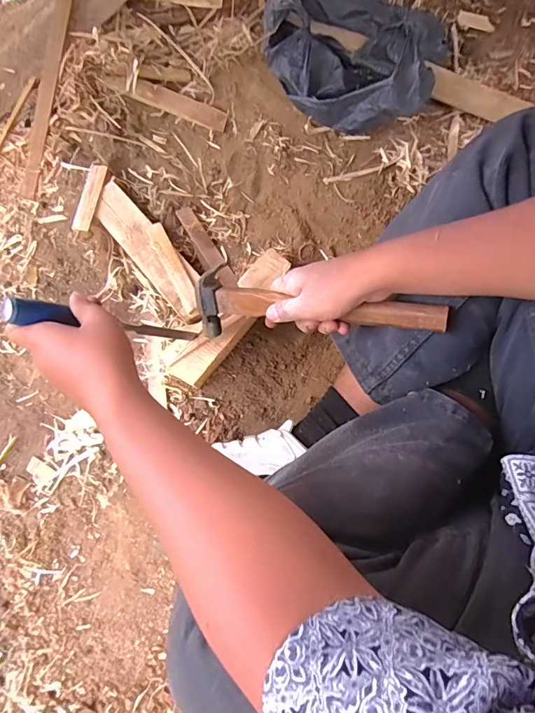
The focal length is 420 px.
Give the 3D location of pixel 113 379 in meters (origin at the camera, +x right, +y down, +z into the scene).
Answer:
(-0.118, 0.018, 0.323)

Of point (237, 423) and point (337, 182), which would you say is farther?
point (337, 182)

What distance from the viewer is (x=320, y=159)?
0.652 m

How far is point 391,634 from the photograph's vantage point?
19.5 cm

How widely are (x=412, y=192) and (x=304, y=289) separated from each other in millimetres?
337

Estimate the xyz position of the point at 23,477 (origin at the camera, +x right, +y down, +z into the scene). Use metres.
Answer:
(-0.356, 0.176, 0.613)

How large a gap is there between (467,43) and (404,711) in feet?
2.930

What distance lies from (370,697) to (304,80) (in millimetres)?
720

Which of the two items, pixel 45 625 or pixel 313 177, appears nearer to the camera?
pixel 45 625

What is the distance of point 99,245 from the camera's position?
611 mm

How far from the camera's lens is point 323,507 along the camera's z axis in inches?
12.48

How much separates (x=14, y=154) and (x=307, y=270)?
52.8 cm

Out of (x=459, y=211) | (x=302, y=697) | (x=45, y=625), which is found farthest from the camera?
(x=45, y=625)

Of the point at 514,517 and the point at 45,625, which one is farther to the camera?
the point at 45,625

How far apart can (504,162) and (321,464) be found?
1.043 feet

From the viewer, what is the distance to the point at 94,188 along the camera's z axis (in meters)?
0.590

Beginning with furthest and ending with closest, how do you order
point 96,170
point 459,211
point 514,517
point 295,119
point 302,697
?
1. point 295,119
2. point 96,170
3. point 459,211
4. point 514,517
5. point 302,697

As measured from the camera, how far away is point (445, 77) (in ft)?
2.122

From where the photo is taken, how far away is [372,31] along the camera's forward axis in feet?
2.154

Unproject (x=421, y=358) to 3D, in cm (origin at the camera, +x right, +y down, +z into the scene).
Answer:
(15.6, 0.2, 42.8)

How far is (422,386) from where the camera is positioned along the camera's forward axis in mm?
431

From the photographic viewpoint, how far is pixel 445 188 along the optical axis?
1.409ft

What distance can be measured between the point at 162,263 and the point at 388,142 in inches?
15.82
